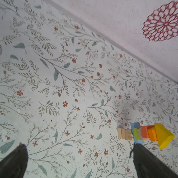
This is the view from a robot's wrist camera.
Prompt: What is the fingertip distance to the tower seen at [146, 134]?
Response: about 278 millimeters

